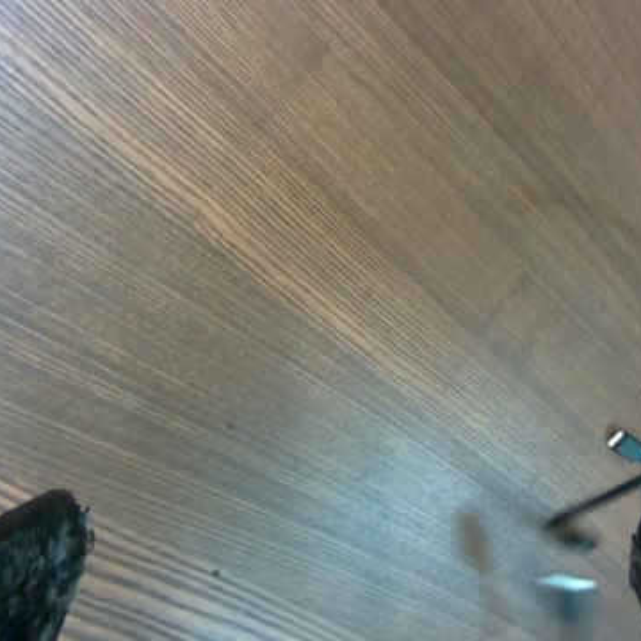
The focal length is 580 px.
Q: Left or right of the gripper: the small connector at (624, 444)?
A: Right
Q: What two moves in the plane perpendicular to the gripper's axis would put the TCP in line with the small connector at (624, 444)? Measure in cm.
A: 18.4 cm to the right, then 18.7 cm down
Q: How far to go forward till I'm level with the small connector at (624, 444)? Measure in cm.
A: About 26.0 cm
